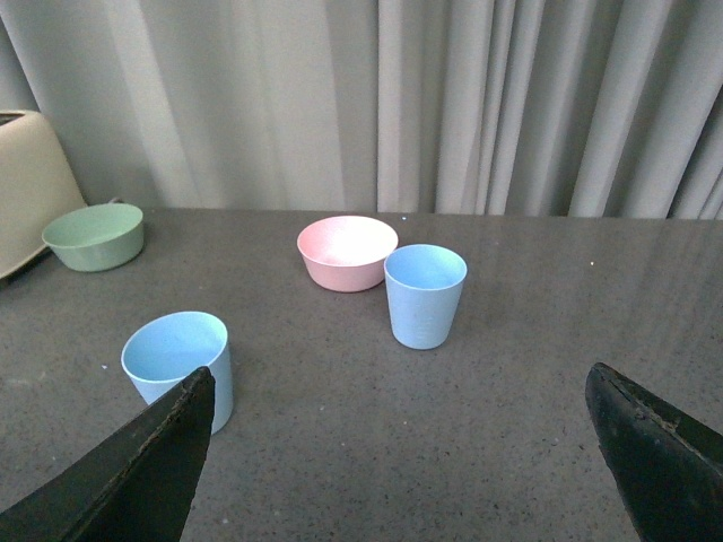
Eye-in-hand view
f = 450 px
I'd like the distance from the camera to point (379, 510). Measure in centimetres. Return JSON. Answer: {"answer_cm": 31.3}
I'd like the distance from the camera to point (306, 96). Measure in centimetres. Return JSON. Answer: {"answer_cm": 62.3}
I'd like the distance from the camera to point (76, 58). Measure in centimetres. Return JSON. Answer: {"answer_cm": 62.8}
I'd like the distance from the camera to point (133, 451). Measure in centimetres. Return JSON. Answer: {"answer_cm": 7.1}
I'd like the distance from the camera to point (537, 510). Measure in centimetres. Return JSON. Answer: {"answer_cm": 31.1}
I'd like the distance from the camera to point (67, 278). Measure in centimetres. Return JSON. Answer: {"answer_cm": 56.8}
